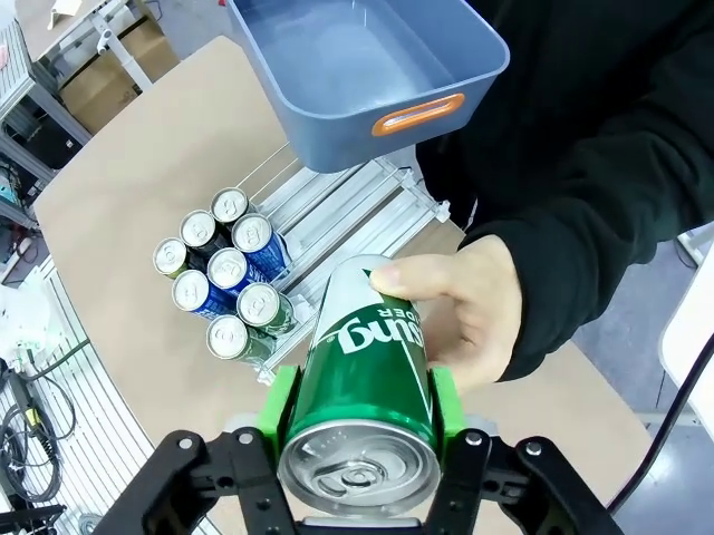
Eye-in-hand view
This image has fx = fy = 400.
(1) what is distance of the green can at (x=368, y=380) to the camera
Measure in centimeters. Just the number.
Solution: 11.3
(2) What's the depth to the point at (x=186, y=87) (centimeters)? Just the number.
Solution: 73.6
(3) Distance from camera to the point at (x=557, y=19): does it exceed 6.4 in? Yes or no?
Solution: yes
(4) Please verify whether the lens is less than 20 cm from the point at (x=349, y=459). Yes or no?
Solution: yes
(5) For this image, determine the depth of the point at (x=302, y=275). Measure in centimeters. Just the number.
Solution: 60.6
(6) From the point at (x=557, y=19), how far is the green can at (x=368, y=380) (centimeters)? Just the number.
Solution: 42.8
